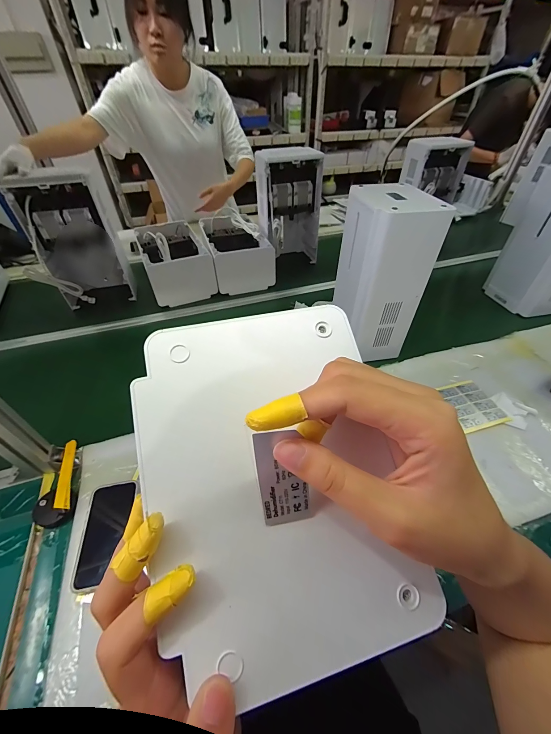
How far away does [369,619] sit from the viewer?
14.5 cm

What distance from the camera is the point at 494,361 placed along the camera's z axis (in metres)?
0.72

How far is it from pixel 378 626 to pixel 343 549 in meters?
0.04

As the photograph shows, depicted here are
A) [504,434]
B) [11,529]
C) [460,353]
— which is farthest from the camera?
[460,353]

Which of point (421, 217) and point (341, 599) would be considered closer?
point (341, 599)

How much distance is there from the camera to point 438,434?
4.49 inches

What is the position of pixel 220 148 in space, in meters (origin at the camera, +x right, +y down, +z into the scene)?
(-0.225, -0.903, 1.225)

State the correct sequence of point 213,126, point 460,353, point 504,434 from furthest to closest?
1. point 213,126
2. point 460,353
3. point 504,434

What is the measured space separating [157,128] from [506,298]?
137.4 cm

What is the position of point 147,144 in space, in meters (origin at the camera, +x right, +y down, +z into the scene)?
(-0.498, -0.869, 1.164)

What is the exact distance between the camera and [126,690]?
119mm

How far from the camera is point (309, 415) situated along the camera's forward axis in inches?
4.74

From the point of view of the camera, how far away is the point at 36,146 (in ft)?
2.78

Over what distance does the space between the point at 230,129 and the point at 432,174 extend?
2.626 ft

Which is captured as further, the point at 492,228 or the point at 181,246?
the point at 492,228

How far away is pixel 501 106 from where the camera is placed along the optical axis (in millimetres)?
1605

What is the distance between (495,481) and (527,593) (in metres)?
0.35

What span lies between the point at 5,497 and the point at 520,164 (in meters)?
2.30

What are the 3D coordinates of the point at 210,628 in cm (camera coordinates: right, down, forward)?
(-3.1, 12.3, 13.3)

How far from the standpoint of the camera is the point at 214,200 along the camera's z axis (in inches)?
45.26

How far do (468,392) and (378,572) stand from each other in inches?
24.59

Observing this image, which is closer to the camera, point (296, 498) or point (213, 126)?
point (296, 498)

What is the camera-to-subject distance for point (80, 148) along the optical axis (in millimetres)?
941
